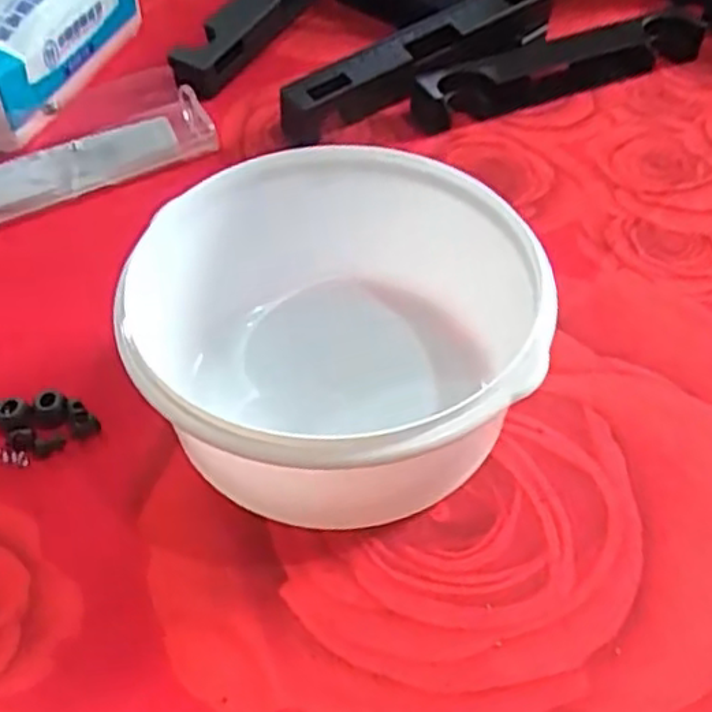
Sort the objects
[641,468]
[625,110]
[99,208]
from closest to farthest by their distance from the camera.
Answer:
1. [641,468]
2. [99,208]
3. [625,110]

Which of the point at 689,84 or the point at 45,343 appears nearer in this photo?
the point at 45,343

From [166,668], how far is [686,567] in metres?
0.203

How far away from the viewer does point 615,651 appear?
295 millimetres

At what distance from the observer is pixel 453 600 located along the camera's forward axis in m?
0.309

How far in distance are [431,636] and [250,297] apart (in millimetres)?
179

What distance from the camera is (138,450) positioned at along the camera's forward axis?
36.1 centimetres

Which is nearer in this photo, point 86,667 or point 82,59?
point 86,667

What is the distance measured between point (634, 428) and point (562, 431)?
0.032 m

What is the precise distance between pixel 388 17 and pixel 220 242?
11.78 inches

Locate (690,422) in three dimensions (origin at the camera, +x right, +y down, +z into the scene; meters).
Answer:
(0.145, 0.030, 0.358)

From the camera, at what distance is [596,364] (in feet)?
1.251

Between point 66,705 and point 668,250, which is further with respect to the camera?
point 668,250

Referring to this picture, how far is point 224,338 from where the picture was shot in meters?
0.398

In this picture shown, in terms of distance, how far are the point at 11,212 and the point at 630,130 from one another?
0.355 meters

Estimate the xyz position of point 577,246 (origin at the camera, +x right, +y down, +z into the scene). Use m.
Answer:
(0.113, -0.055, 0.430)

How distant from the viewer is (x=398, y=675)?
0.956 ft

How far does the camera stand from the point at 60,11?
50.8cm

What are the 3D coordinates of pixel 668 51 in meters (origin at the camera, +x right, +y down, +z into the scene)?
(0.195, -0.189, 0.536)

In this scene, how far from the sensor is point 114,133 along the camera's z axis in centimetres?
49.2

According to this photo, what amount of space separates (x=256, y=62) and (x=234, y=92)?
2.8cm

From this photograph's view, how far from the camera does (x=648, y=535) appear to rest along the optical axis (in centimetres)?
32.7

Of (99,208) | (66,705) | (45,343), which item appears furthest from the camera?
(99,208)
